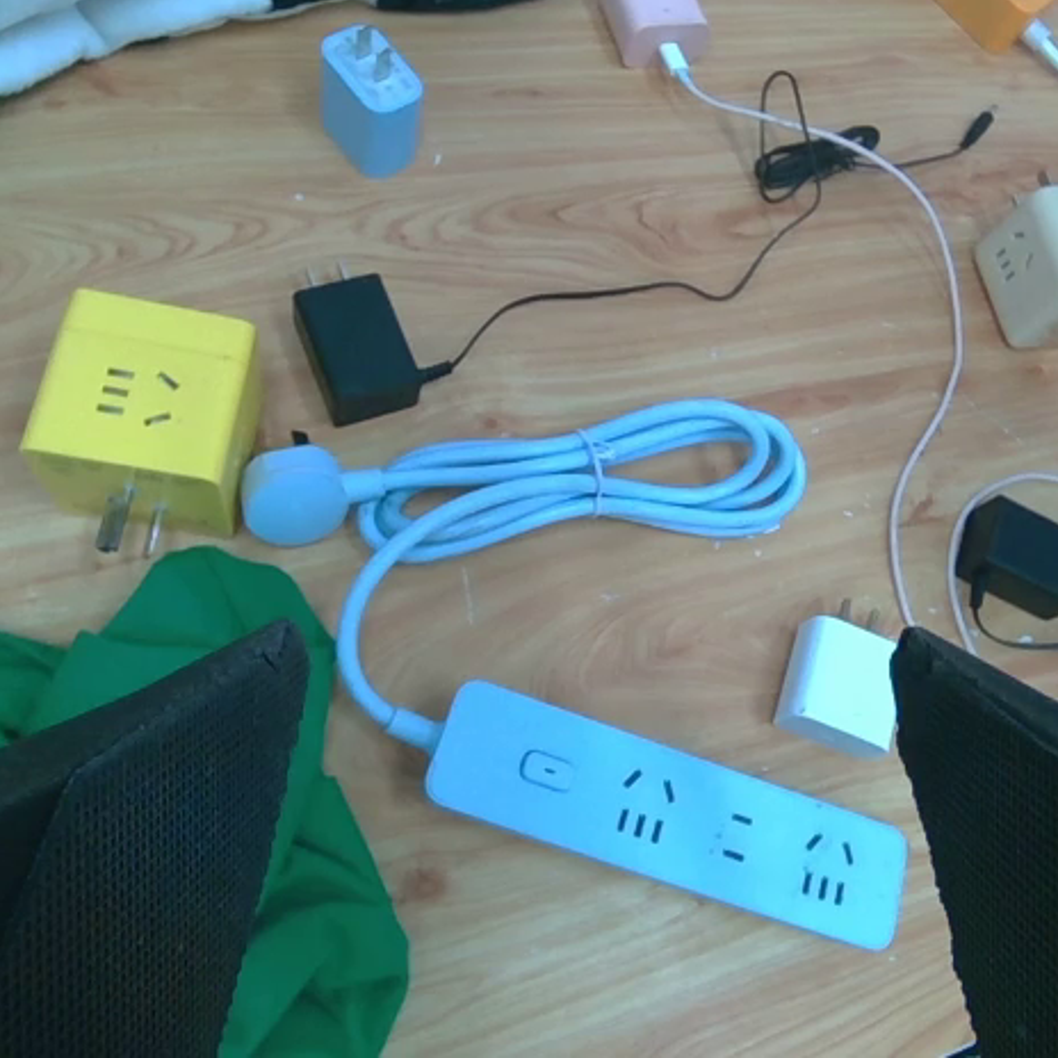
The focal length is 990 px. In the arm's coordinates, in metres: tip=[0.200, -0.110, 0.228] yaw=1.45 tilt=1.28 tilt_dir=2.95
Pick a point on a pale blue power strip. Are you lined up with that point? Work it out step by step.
Pale blue power strip: at (669, 812)
Spot straight below the gripper: (448, 795)
Gap right in the image ≈ 0.075 m
Gap up in the image ≈ -0.002 m
Image right, in the arm's axes = (cos(yaw), sin(yaw)) = (cos(1.45), sin(1.45)) = (0.121, 0.993)
Image up, in the arm's axes = (-sin(yaw), cos(yaw)) = (-0.993, 0.121)
Move = gap right * image right + gap up * image up = 0.075 * (0.121, 0.993) + (-0.002) * (-0.993, 0.121) = (0.011, 0.074) m
Goal = tip + move = (0.200, -0.110) + (0.011, 0.074) = (0.211, -0.036) m
Distance to move = sqrt(0.011^2 + 0.074^2) = 0.075 m
Lined up (within 0.02 m)? 0.075 >= 0.02, so no
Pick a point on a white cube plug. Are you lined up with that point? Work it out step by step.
White cube plug: at (837, 685)
Spot straight below the gripper: (448, 795)
Gap right in the image ≈ 0.142 m
Gap up in the image ≈ 0.047 m
Image right, in the arm's axes = (cos(yaw), sin(yaw)) = (cos(1.45), sin(1.45)) = (0.121, 0.993)
Image up, in the arm's axes = (-sin(yaw), cos(yaw)) = (-0.993, 0.121)
Move = gap right * image right + gap up * image up = 0.142 * (0.121, 0.993) + 0.047 * (-0.993, 0.121) = (-0.029, 0.147) m
Goal = tip + move = (0.200, -0.110) + (-0.029, 0.147) = (0.171, 0.037) m
Distance to move = sqrt((-0.029)^2 + 0.147^2) = 0.150 m
Lined up (within 0.02 m)? 0.150 >= 0.02, so no
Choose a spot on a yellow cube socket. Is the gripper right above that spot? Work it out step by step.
Yellow cube socket: at (140, 404)
Spot straight below the gripper: (448, 795)
Gap right in the image ≈ -0.110 m
Gap up in the image ≈ 0.109 m
Image right, in the arm's axes = (cos(yaw), sin(yaw)) = (cos(1.45), sin(1.45)) = (0.121, 0.993)
Image up, in the arm's axes = (-sin(yaw), cos(yaw)) = (-0.993, 0.121)
Move = gap right * image right + gap up * image up = -0.110 * (0.121, 0.993) + 0.109 * (-0.993, 0.121) = (-0.122, -0.096) m
Goal = tip + move = (0.200, -0.110) + (-0.122, -0.096) = (0.078, -0.206) m
Distance to move = sqrt((-0.122)^2 + (-0.096)^2) = 0.155 m
Lined up (within 0.02 m)? 0.155 >= 0.02, so no
